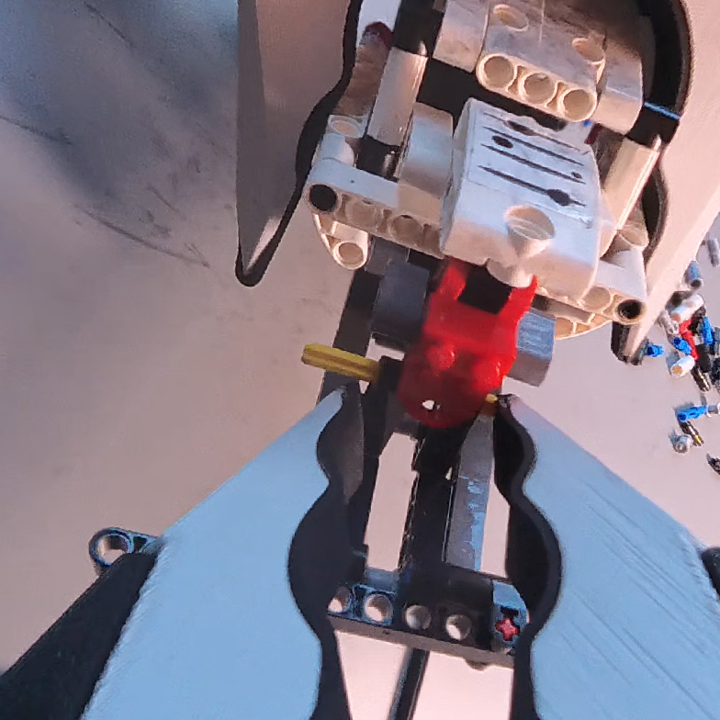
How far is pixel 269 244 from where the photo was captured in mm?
174

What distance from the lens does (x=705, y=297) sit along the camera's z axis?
0.414 meters

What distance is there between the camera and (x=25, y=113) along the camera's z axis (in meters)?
0.185

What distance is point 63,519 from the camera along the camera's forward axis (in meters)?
0.165

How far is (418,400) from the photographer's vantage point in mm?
129

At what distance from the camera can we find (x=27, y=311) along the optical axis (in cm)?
17.3
